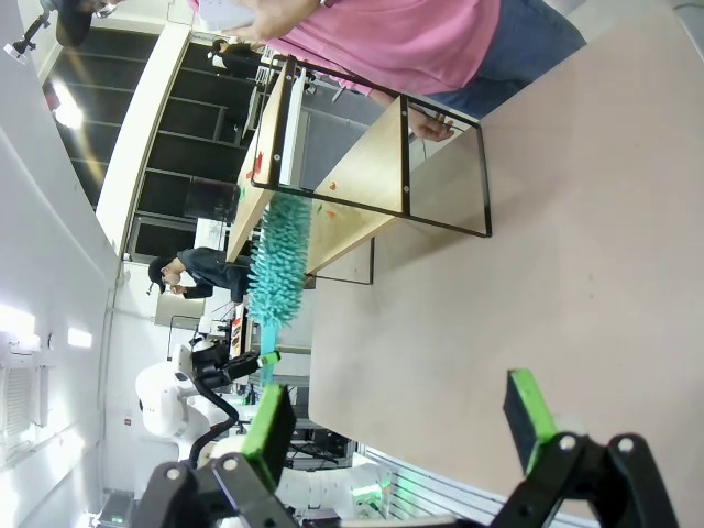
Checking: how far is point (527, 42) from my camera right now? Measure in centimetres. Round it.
57 cm
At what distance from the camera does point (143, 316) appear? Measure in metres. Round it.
4.19 m
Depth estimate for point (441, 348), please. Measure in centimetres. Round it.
64 cm
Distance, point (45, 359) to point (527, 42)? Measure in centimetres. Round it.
367 cm
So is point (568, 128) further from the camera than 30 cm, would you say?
yep
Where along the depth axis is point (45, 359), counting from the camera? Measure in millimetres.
2542 mm
